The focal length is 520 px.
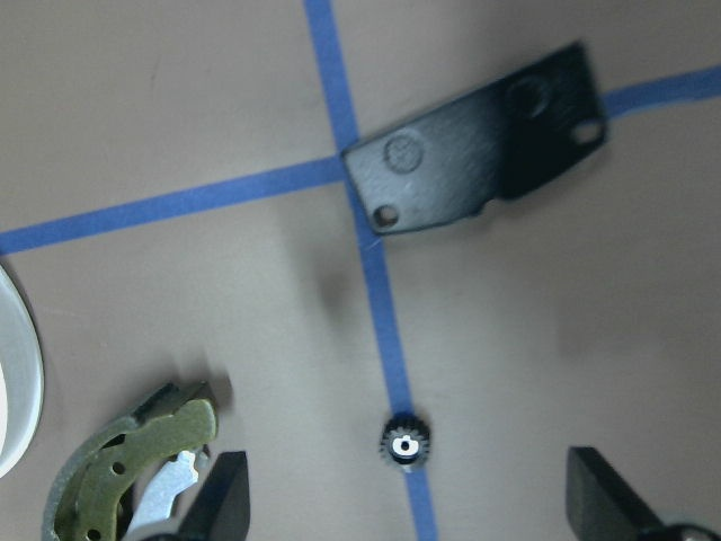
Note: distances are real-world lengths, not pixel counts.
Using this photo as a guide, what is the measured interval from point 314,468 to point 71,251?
0.145 meters

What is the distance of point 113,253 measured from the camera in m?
0.227

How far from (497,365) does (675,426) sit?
0.245ft

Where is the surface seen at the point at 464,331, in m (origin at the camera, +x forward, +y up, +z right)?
(0.213, -0.024, 0.041)

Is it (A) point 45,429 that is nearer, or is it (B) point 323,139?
(B) point 323,139

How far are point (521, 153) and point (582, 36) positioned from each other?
0.045 meters

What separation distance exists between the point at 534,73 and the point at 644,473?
6.59 inches

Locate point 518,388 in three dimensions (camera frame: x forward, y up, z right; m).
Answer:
(0.215, -0.048, 0.064)

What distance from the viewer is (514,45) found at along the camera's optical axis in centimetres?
18.4

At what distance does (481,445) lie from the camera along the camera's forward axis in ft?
0.737

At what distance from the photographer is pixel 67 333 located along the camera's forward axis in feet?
0.789

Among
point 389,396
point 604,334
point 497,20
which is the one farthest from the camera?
point 389,396

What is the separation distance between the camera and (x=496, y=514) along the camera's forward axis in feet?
0.761

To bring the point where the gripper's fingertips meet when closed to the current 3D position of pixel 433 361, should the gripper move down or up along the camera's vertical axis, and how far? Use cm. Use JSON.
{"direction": "up", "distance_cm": 2.0}

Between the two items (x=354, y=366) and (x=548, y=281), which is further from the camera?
(x=354, y=366)

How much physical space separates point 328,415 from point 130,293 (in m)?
0.103

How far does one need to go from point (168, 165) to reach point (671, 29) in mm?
192

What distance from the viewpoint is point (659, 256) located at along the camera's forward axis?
195mm

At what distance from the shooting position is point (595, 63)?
18.2cm

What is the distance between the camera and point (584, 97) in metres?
0.177

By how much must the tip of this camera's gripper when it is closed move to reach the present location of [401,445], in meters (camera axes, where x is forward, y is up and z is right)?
(0.062, -0.016, 0.004)

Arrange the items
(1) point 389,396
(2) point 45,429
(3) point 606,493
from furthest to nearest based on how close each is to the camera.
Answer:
(2) point 45,429, (1) point 389,396, (3) point 606,493

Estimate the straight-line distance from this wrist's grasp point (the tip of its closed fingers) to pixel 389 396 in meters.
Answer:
0.065

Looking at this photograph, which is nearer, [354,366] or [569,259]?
[569,259]

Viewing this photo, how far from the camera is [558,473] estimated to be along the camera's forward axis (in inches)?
8.76

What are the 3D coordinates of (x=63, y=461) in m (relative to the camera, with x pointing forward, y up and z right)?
(0.258, -0.093, -0.148)

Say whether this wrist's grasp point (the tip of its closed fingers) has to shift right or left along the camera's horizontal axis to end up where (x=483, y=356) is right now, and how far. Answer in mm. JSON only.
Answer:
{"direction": "right", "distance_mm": 37}
